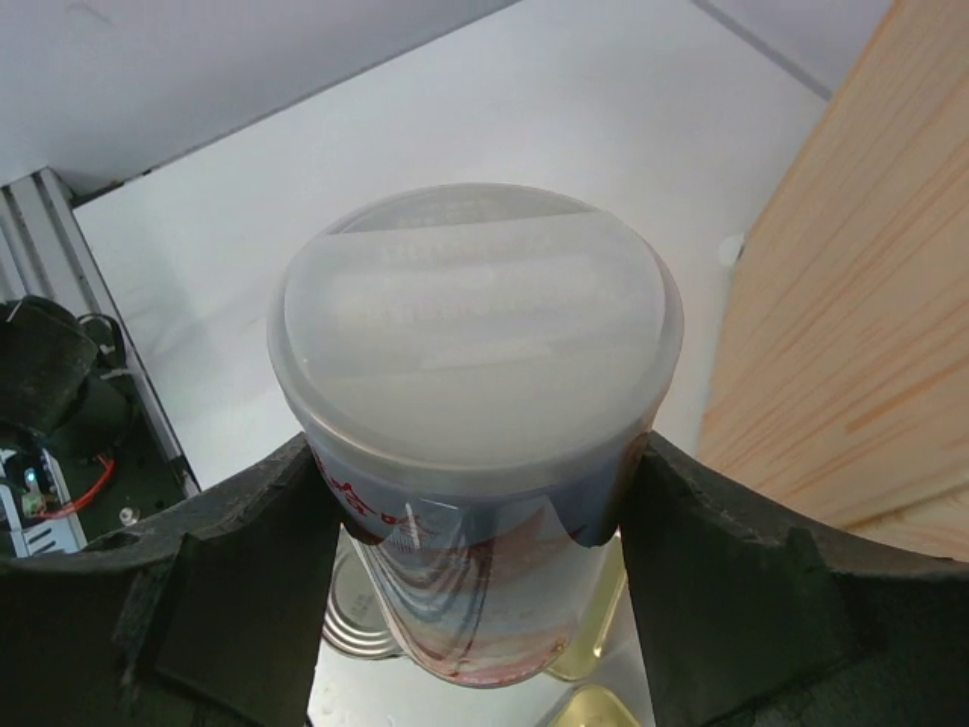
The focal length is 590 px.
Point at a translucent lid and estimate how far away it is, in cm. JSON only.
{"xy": [465, 329], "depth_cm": 8.8}
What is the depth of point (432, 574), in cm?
10.2
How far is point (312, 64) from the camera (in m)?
0.667
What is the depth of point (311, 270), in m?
0.096
